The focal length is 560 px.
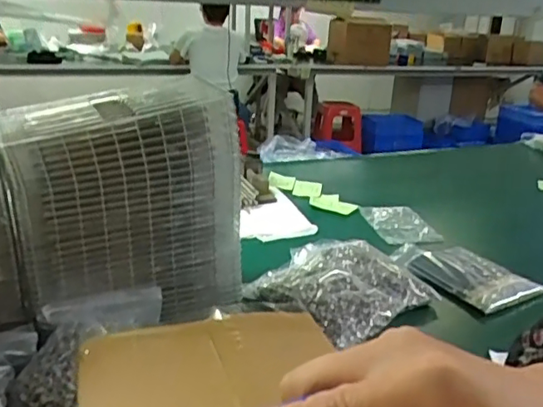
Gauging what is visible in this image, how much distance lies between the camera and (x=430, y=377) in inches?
6.96

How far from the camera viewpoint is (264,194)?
1597 millimetres

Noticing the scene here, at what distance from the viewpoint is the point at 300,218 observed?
1.468 m

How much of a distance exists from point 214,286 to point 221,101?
291 millimetres

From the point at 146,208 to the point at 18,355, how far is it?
0.805 ft

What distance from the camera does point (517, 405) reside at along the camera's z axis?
188 mm

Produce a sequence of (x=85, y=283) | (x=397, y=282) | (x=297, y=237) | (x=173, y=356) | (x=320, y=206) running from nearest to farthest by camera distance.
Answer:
(x=173, y=356), (x=85, y=283), (x=397, y=282), (x=297, y=237), (x=320, y=206)

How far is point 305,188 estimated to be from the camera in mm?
1979

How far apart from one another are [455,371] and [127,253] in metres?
0.679

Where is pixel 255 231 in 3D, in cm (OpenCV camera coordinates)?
(-3.8, 6.7, 134.9)

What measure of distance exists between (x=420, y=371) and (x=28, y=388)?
0.582m

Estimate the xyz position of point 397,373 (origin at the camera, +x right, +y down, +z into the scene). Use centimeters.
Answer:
(4.1, 5.5, 18.1)

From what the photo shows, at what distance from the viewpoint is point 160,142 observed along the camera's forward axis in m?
0.760

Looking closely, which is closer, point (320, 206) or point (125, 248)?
point (125, 248)

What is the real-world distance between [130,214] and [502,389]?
65.6 cm

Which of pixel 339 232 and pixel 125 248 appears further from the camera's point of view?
pixel 339 232

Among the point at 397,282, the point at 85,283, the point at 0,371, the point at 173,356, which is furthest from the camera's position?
the point at 397,282

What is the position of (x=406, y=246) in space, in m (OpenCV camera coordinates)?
(0.332, 0.106, 1.376)

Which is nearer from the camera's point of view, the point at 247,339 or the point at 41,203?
the point at 247,339

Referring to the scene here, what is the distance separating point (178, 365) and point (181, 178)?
473 millimetres

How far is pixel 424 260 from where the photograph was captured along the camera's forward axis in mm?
1227

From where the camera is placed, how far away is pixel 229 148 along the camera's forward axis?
832 mm

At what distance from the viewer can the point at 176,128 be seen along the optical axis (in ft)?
2.499
